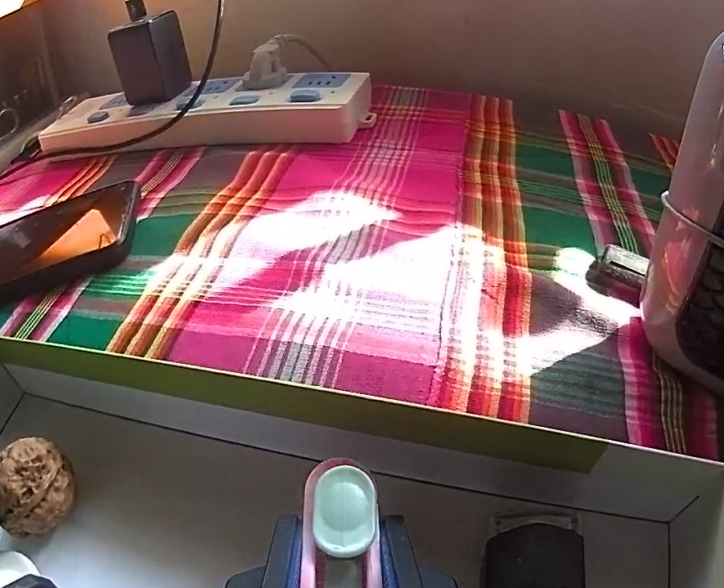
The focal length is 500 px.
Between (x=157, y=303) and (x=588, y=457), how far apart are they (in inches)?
6.74

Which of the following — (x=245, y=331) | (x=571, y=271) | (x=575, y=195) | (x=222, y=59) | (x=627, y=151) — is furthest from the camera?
(x=222, y=59)

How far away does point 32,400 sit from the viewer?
0.16 metres

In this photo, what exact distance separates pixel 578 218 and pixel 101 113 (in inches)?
13.13

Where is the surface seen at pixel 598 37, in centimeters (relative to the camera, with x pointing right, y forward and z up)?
(18.8, 33.9, 21.8)

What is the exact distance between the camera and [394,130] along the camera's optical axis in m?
0.32

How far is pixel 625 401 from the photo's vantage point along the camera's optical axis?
15.7cm

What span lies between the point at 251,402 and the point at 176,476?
3.9 cm

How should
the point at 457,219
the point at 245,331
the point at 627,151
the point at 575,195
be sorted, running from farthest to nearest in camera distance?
the point at 627,151 → the point at 575,195 → the point at 457,219 → the point at 245,331

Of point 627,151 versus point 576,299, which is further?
point 627,151

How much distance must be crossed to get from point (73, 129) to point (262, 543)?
34.8cm

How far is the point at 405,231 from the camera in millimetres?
229

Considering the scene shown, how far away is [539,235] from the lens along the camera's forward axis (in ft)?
0.75

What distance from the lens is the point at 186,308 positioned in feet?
0.64

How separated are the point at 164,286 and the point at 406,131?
0.19 meters

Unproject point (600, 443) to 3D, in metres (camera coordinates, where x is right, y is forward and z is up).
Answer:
(0.057, 0.106, -0.033)

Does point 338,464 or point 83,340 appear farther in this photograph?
point 83,340

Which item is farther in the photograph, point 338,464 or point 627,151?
point 627,151

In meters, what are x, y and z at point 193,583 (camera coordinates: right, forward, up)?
(-0.046, 0.114, -0.077)

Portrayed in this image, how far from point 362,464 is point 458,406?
0.04 metres

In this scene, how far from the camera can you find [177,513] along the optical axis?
0.425ft

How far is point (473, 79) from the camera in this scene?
0.40 m

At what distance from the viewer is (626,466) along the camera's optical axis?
0.353 feet
